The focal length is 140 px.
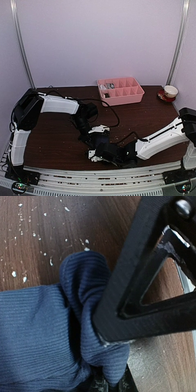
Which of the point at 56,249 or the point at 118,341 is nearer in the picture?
the point at 118,341

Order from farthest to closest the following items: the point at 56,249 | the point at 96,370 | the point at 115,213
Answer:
the point at 115,213
the point at 56,249
the point at 96,370

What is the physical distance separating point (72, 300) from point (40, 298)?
0.079 ft

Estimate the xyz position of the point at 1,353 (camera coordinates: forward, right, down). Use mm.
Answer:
(72, -66, 38)

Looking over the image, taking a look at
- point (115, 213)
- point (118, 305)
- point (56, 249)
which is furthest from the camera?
point (115, 213)

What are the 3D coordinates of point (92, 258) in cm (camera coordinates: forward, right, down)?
(8.0, -0.4, -2.1)

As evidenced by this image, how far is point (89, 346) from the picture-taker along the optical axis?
0.071m

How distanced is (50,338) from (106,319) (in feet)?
0.140

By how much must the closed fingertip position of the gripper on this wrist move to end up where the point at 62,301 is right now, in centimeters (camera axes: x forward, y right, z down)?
(0.0, -3.4, -5.1)

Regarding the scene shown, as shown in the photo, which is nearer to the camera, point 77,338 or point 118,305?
point 118,305

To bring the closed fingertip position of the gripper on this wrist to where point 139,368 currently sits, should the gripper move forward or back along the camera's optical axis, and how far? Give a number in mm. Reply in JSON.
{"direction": "forward", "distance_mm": 21}

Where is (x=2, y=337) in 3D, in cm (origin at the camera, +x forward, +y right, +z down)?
(7.5, -6.5, 2.8)

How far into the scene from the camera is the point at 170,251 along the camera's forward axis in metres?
0.090

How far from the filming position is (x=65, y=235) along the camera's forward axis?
108 mm

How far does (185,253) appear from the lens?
0.083m

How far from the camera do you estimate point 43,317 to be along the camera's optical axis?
8.6cm

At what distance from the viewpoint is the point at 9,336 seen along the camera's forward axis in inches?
3.02

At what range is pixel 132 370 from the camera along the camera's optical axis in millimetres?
109

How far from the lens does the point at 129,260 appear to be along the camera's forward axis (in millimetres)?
52

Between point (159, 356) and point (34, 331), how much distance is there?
118 mm

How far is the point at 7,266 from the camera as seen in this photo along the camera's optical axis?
0.089 m

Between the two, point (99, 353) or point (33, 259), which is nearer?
point (99, 353)

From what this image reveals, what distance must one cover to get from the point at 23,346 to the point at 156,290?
0.415 ft

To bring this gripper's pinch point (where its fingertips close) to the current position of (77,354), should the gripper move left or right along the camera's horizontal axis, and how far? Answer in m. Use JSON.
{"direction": "left", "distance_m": 0.026}

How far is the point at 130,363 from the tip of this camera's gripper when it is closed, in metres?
0.026

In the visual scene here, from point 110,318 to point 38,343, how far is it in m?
0.053
